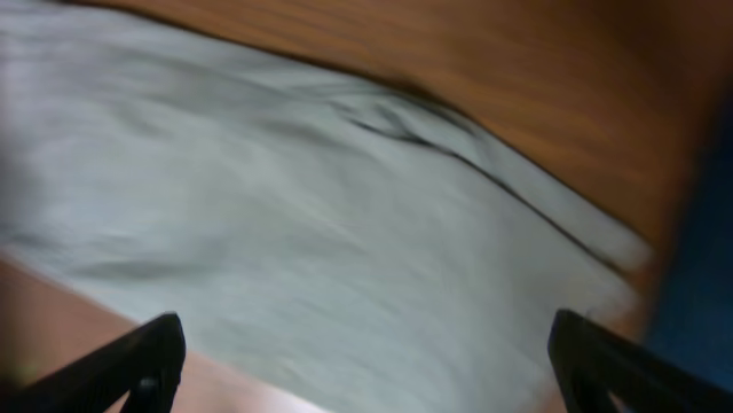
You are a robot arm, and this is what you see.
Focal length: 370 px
Operator: What forward distance along the tool axis separates the fingertips from the navy garment near column 691, row 332?
Robot: Roughly 7.3 inches ahead of the tips.
Operator: Is the navy garment near column 691, row 332 leftward or rightward of the gripper?
Robot: The navy garment near column 691, row 332? right.
